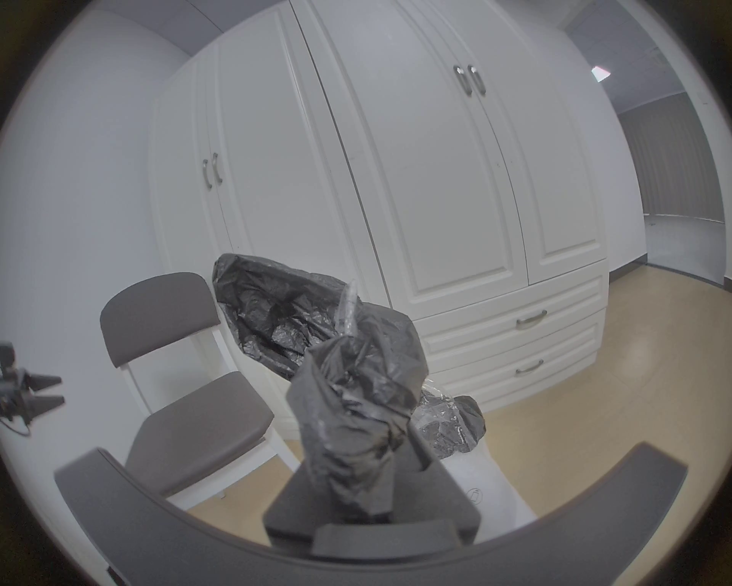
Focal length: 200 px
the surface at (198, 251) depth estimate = 53 cm.
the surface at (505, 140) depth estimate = 37 cm.
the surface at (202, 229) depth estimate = 51 cm.
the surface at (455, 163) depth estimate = 41 cm.
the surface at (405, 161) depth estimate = 42 cm.
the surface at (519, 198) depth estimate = 41 cm.
